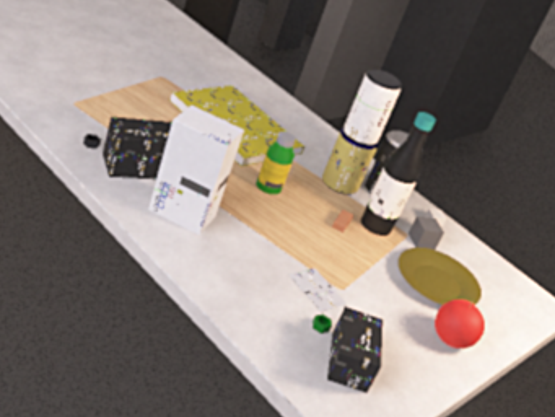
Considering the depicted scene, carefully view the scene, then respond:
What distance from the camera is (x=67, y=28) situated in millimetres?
1712

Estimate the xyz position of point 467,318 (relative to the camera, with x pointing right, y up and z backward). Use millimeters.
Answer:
(283, -163, -1205)

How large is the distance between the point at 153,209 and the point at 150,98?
37.0 centimetres

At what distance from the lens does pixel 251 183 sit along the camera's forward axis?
144.3 centimetres

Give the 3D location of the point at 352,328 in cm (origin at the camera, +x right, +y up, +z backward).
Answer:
(10.4, -16.5, -112.2)

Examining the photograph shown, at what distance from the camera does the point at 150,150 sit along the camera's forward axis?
1.318 metres

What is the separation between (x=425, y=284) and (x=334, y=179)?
27.0cm

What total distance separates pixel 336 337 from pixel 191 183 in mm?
322

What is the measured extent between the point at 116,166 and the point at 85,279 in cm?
83.2

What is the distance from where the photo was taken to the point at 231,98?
64.66 inches

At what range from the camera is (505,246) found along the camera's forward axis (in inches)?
112.73

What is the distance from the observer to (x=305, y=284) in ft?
4.119

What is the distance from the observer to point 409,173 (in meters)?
1.360

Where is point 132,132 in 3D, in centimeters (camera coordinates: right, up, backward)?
(-23.5, 12.3, -130.8)

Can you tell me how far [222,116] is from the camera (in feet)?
5.147

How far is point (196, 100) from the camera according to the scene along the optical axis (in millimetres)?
1590
